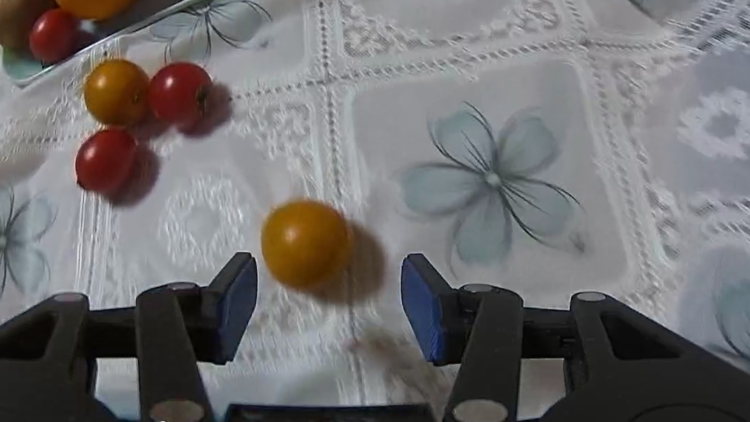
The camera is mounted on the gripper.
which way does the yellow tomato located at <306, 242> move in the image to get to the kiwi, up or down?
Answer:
Up.
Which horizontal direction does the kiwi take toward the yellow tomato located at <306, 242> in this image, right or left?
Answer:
Right.
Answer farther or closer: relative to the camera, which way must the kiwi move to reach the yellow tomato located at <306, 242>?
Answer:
Closer.
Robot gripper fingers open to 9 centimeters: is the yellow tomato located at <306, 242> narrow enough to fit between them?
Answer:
Yes.
